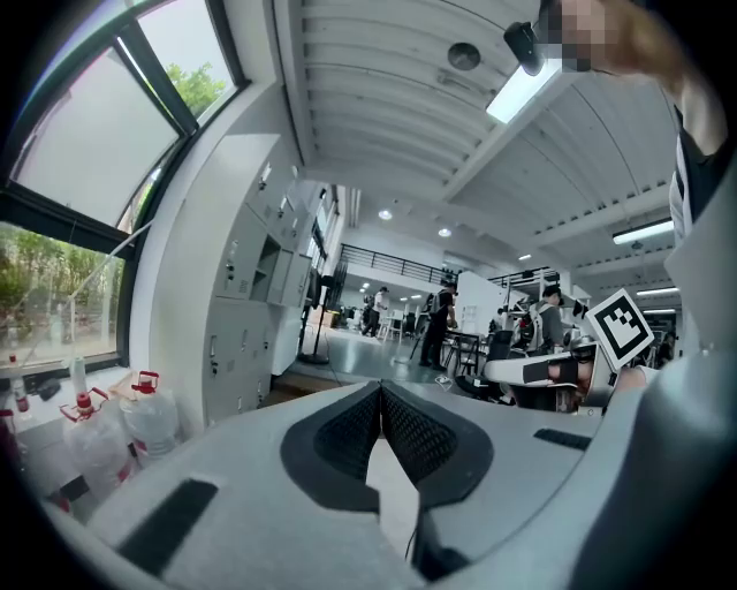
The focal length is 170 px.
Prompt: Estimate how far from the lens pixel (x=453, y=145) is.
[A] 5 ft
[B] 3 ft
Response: A

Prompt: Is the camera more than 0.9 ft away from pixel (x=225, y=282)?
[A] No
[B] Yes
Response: B

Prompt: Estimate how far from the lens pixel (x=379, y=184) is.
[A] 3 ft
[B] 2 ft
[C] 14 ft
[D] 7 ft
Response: D

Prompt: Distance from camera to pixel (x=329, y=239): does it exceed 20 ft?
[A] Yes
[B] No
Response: B

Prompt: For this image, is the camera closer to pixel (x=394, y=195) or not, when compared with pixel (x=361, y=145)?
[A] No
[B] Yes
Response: A

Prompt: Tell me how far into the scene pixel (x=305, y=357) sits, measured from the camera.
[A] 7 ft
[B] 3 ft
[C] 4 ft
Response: A

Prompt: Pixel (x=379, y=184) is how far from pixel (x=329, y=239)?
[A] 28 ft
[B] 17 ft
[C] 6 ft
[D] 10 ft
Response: D

